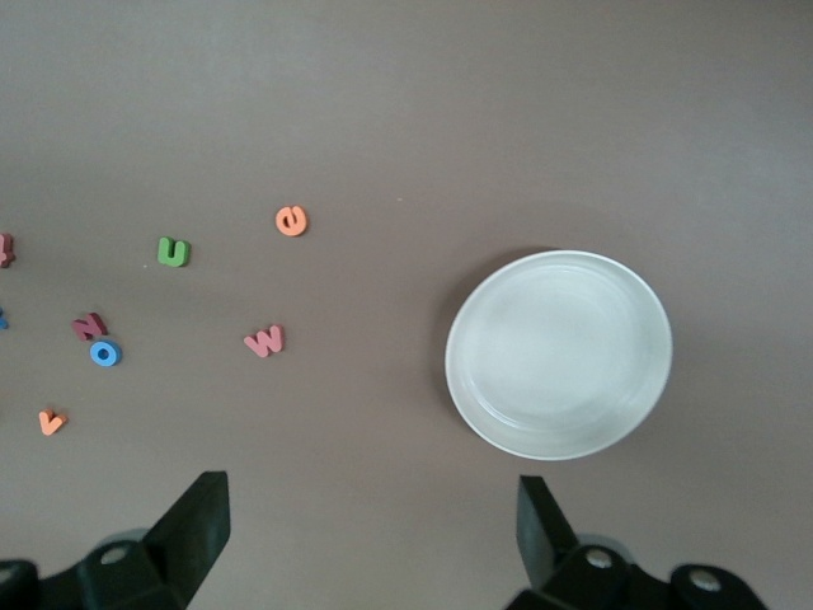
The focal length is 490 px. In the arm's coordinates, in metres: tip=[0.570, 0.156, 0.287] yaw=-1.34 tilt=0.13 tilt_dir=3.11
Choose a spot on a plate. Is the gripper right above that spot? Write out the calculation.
Plate: pixel (560, 342)
Going straight down, the gripper lands at: (405, 294)
Gap right in the picture ≈ 0.142 m
Gap up in the picture ≈ -0.045 m
Picture right, in the arm's axes = (cos(yaw), sin(yaw)) = (cos(-1.34), sin(-1.34)) = (0.229, -0.973)
Picture up, in the arm's axes = (-sin(yaw), cos(yaw)) = (0.973, 0.229)
Move = gap right × picture right + gap up × picture up = 0.142 × (0.229, -0.973) + (-0.045) × (0.973, 0.229) = (-0.011, -0.148) m
Target = tip + move = (0.570, 0.156) + (-0.011, -0.148) = (0.559, 0.008) m
Length of the move = √((-0.011)² + (-0.148)²) = 0.148 m
Lined up (within 0.02 m)? 0.148 ≥ 0.02, so no
